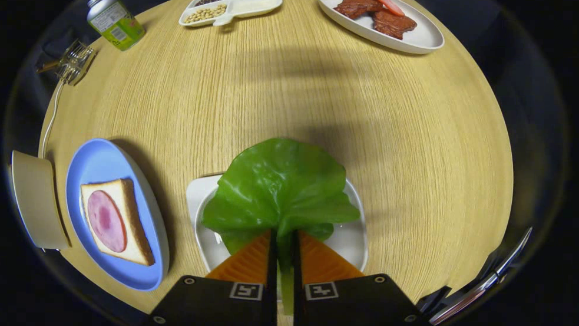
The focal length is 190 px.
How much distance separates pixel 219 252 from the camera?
149mm

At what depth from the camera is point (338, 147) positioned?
0.163 meters

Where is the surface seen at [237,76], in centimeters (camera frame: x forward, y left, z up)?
(17.4, 5.3, 10.0)

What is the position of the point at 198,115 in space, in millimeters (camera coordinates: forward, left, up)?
(168, 88, 53)

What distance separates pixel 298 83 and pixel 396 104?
0.104 meters

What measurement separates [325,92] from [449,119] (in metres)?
0.158

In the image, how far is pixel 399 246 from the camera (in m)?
0.150

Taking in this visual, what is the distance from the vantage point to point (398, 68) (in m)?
0.175

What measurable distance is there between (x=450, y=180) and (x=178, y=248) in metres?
0.297

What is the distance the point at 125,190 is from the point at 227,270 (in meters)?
0.148

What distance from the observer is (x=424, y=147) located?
16.2 cm

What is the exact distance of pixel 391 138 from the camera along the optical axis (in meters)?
0.163

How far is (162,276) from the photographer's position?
0.416 ft

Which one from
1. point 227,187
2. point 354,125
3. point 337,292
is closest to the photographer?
point 337,292

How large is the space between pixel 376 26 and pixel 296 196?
248 millimetres

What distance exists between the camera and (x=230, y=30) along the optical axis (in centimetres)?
18.5

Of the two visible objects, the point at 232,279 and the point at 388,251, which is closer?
the point at 232,279

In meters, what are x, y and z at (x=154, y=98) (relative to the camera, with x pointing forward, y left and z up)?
(0.172, 0.157, 0.085)

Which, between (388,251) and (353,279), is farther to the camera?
(388,251)

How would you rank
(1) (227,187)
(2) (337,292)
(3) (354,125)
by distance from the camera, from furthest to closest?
(3) (354,125) → (1) (227,187) → (2) (337,292)

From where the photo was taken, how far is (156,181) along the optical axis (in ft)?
0.525

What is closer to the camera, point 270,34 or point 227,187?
point 227,187

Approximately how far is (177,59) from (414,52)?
298 mm
